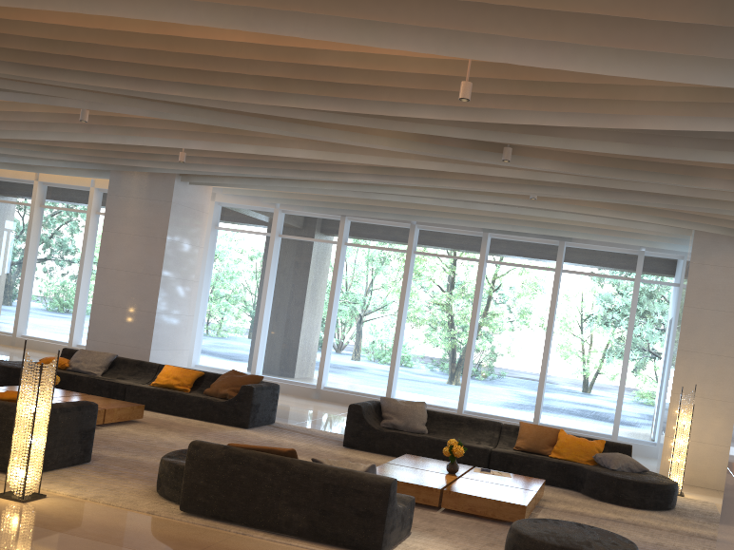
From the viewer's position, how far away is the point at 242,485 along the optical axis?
6.38 meters

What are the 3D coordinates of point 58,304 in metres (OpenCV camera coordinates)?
(-6.45, 0.63, 18.13)

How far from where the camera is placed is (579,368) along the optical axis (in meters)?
14.7

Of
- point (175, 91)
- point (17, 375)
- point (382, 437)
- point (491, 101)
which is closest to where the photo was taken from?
point (491, 101)

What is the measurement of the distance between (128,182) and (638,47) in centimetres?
1115

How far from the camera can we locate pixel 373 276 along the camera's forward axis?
52.5 ft

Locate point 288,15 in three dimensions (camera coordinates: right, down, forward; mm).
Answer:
(-510, -1704, 5713)

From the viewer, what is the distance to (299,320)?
16409 mm

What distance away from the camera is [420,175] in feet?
35.6

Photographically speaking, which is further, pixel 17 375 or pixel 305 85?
pixel 17 375

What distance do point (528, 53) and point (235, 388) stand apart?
7.46 m

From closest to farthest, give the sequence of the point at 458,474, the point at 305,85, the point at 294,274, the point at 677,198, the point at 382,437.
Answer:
the point at 305,85, the point at 458,474, the point at 677,198, the point at 382,437, the point at 294,274

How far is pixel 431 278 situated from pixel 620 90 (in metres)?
9.35

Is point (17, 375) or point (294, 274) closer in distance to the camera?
point (17, 375)

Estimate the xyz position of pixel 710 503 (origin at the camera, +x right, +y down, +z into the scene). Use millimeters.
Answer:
(4276, 2848, 10105)

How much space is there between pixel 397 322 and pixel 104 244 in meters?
5.29

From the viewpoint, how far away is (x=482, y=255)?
15173 mm

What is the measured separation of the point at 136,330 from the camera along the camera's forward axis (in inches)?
568

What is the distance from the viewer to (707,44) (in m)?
5.02

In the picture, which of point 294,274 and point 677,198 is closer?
point 677,198

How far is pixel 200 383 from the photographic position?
1213cm

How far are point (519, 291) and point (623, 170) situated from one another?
22.0 feet

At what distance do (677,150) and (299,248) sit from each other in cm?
1005
